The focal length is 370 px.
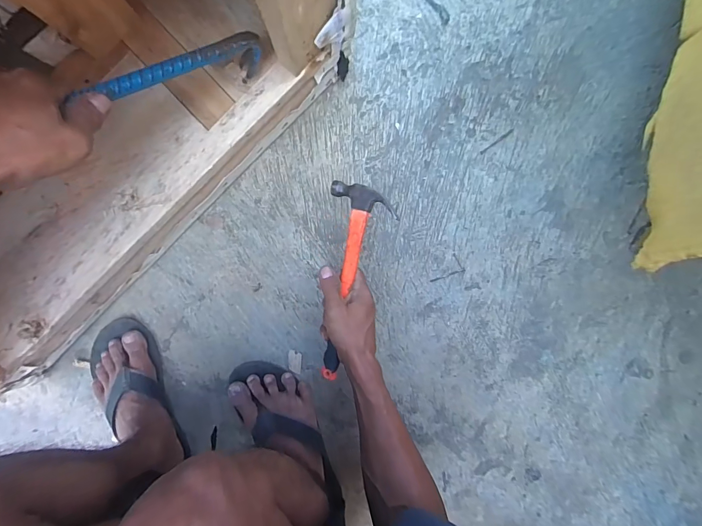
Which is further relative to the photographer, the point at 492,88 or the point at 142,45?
the point at 492,88

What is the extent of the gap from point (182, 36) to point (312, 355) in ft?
1.592

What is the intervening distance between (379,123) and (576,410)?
1.887 feet

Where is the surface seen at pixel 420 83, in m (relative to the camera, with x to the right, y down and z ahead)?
(0.110, -0.284, 0.586)

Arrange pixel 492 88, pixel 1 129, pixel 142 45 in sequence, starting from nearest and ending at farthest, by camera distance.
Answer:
pixel 1 129
pixel 142 45
pixel 492 88

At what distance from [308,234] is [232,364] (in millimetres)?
250

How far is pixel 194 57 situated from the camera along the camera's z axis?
0.369 meters

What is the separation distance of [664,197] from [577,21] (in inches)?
12.98

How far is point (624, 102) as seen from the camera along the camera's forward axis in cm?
57.6

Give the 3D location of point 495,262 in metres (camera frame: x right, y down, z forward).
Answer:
(0.236, 0.000, 0.605)

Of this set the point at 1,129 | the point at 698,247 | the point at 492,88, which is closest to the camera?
the point at 1,129

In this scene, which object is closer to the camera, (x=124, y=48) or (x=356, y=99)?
(x=124, y=48)

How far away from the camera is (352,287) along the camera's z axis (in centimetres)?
48.8

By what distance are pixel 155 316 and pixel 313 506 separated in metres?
0.438

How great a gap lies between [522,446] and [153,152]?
723mm

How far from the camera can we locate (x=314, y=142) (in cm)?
59.3

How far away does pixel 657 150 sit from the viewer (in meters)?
0.445

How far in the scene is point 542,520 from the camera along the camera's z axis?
2.051 ft

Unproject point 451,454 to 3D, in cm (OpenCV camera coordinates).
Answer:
(16.9, 32.1, 62.2)

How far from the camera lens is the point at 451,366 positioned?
2.011 feet

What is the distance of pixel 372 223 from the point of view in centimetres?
60.0

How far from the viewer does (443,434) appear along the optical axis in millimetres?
620

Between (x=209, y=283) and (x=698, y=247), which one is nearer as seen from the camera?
(x=698, y=247)
